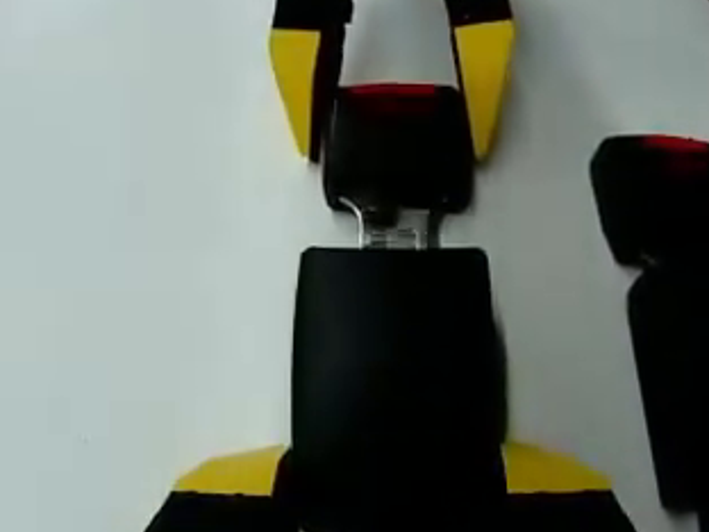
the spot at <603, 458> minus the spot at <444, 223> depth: -42 millimeters
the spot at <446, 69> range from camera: 201 millimeters
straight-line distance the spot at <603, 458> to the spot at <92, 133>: 245 millimeters
